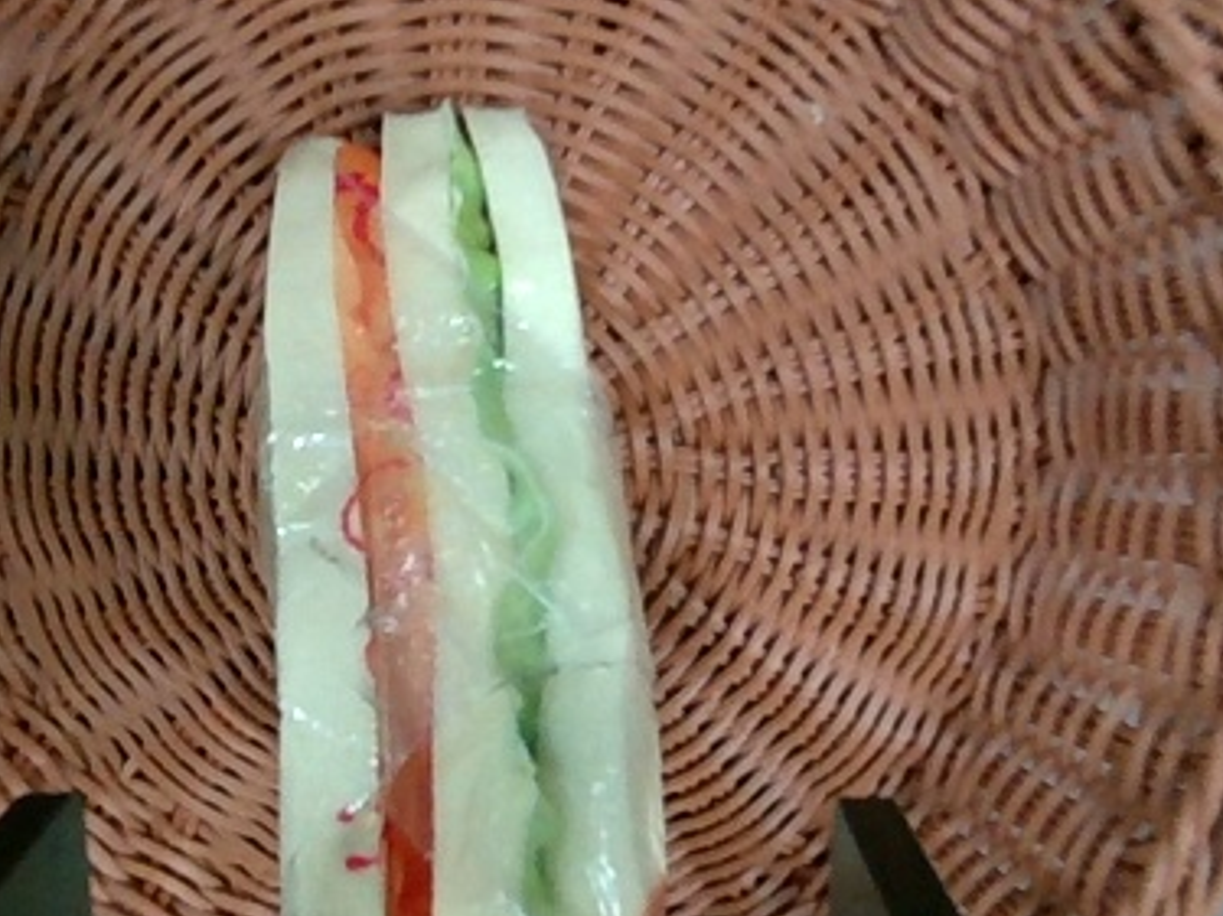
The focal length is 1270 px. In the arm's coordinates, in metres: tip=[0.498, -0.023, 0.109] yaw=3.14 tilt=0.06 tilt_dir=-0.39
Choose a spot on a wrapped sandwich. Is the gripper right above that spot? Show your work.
Wrapped sandwich: pixel (451, 656)
Spot straight below the gripper: (474, 796)
Gap right in the picture: about -0.004 m
Gap up in the picture: about 0.016 m
Picture right, in the arm's axes = (cos(yaw), sin(yaw)) = (cos(3.14), sin(3.14)) = (-1.000, 0.002)
Picture up, in the arm's axes = (-sin(yaw), cos(yaw)) = (-0.002, -1.000)
Move = gap right * picture right + gap up * picture up = -0.004 * (-1.000, 0.002) + 0.016 * (-0.002, -1.000) = (0.004, -0.016) m
Target = tip + move = (0.498, -0.023) + (0.004, -0.016) = (0.502, -0.039) m
Distance to move = sqrt(0.004^2 + (-0.016)^2) = 0.016 m
Lined up (within 0.02 m)? 0.016 < 0.02, so yes
